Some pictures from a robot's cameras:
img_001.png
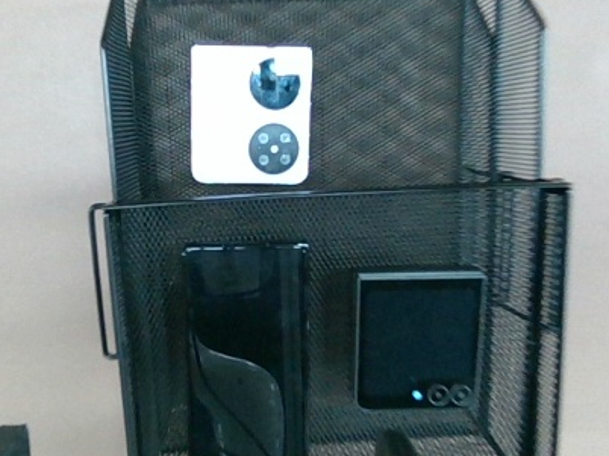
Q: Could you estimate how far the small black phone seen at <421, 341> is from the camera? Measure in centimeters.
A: approximately 34.4 cm
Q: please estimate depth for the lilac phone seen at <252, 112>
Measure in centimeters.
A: approximately 36.2 cm
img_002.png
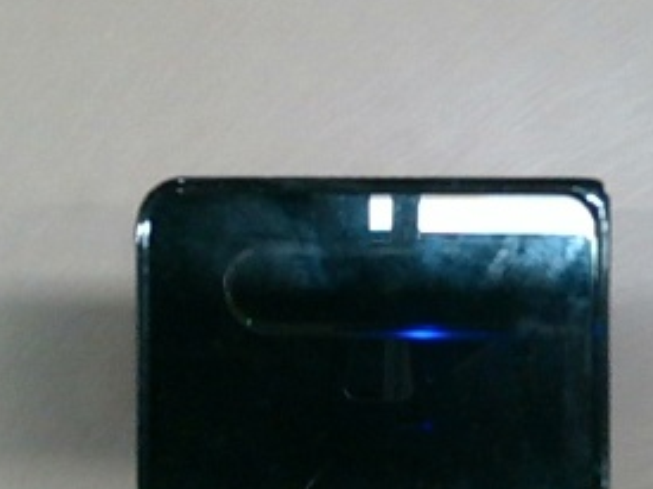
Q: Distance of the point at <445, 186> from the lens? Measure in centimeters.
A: approximately 13.4 cm
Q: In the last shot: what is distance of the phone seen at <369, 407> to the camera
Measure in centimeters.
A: approximately 13.4 cm
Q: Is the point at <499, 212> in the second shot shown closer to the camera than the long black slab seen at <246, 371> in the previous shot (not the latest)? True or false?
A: true
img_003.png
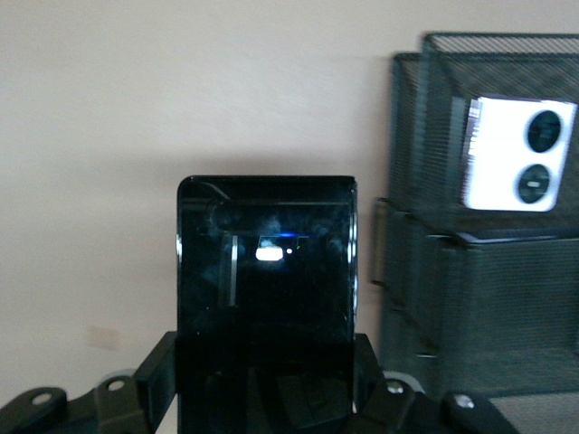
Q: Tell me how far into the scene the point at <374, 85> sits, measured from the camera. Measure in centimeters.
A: approximately 32.6 cm
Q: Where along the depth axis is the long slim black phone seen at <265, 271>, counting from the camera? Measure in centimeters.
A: approximately 13.7 cm
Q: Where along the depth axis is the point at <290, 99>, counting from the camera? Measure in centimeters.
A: approximately 32.2 cm
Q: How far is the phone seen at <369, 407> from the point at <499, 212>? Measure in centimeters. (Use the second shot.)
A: approximately 3.4 cm
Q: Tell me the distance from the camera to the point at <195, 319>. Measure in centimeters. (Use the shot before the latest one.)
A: approximately 13.8 cm
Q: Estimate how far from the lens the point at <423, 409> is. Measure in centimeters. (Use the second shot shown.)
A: approximately 13.3 cm
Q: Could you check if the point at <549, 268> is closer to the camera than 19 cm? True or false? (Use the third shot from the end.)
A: false
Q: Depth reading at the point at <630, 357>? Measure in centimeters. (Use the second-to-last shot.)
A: approximately 16.4 cm
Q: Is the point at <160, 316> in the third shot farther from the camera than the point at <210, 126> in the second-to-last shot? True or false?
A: true
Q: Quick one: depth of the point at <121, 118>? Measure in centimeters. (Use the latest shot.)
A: approximately 31.2 cm
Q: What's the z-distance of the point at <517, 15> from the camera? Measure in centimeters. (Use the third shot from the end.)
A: approximately 36.5 cm
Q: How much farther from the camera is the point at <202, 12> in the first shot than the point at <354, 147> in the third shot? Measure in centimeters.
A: 8.9 cm
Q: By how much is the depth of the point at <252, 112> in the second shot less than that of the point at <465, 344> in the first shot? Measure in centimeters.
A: 17.4 cm
